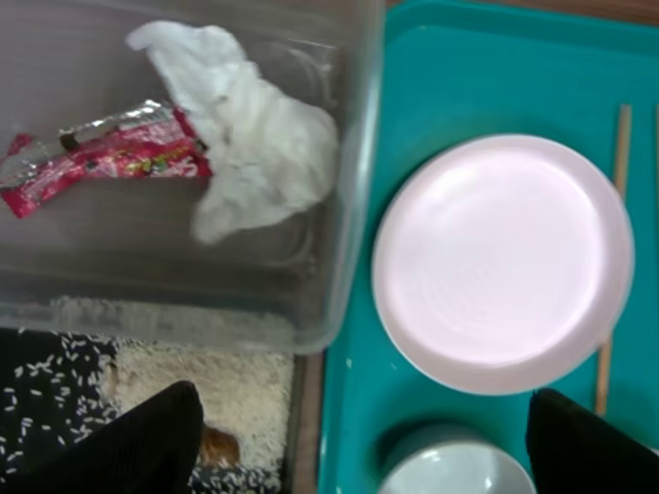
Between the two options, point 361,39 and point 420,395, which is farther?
point 420,395

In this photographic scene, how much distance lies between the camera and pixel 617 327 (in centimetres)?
33.0

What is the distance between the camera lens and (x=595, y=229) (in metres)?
0.31

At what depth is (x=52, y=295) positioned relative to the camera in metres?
0.32

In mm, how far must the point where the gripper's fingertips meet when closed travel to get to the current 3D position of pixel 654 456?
53

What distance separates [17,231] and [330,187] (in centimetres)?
21.2

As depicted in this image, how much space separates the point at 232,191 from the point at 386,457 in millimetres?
238

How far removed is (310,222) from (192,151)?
3.46 inches

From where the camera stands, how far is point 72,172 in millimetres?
282

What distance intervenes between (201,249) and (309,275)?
77 millimetres

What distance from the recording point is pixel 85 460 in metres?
0.06

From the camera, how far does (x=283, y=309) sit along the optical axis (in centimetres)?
32.2

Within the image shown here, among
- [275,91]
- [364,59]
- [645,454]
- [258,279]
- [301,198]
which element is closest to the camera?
[645,454]

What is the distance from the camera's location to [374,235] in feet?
1.04

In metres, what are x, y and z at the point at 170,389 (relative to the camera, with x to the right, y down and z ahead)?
(-0.031, 0.028, 0.090)

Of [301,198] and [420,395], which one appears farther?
[420,395]

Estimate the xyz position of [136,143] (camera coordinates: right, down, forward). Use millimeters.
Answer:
(-115, -62, 278)

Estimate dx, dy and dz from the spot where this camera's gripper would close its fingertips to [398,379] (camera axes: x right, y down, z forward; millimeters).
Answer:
(47, 68, 244)

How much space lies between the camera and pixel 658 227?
31.5 cm

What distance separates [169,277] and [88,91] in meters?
0.13

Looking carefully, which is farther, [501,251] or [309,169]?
[501,251]

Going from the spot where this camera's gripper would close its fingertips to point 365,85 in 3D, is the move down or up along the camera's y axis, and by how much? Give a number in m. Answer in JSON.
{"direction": "up", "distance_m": 0.108}

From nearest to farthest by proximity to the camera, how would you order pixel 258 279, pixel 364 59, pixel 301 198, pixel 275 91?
pixel 364 59 → pixel 275 91 → pixel 301 198 → pixel 258 279

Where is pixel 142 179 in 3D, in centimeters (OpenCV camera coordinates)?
(-12.4, -4.5, 30.8)

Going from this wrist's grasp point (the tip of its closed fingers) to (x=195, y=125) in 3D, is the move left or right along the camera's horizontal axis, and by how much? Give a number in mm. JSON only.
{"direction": "left", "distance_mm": 82}

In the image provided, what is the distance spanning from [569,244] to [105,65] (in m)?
0.34

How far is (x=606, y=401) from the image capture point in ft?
1.12
